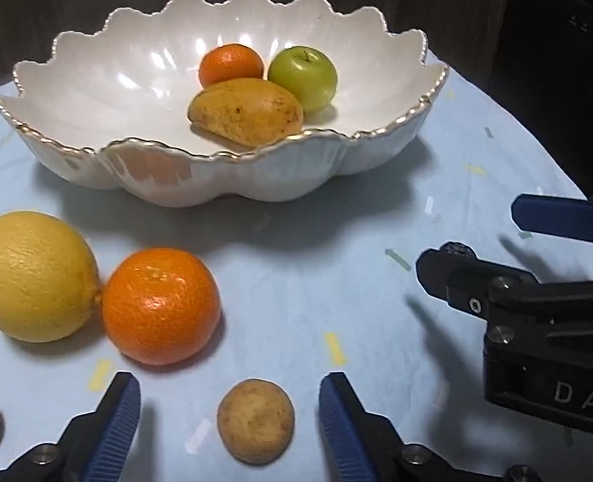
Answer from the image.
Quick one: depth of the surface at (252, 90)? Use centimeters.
around 21.3 cm
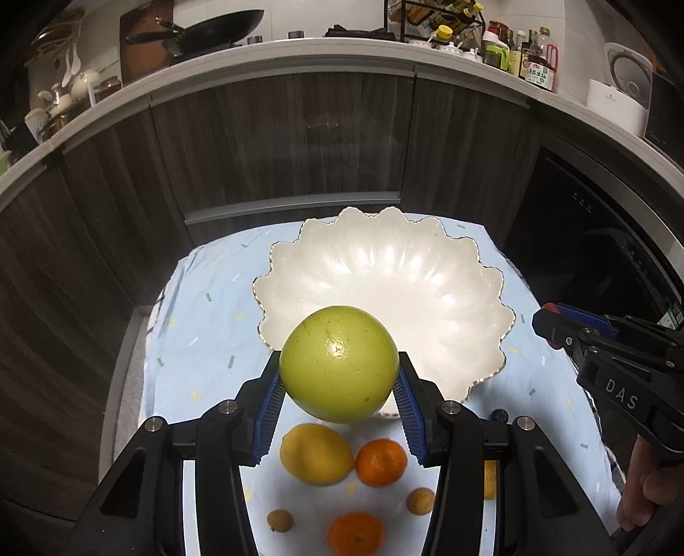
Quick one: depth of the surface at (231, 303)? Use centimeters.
around 32.8 cm
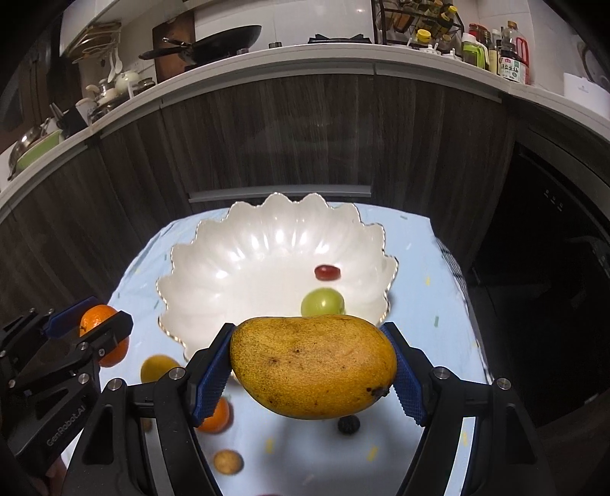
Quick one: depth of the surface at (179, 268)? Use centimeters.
around 28.4 cm
